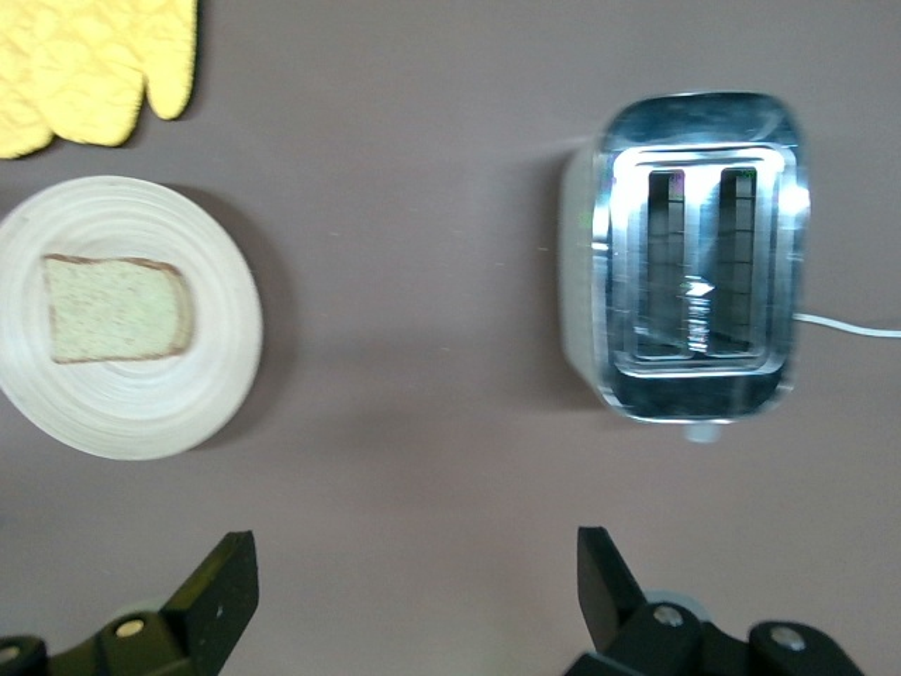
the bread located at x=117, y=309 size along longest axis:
15.6 centimeters
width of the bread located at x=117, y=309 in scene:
11.0 centimeters
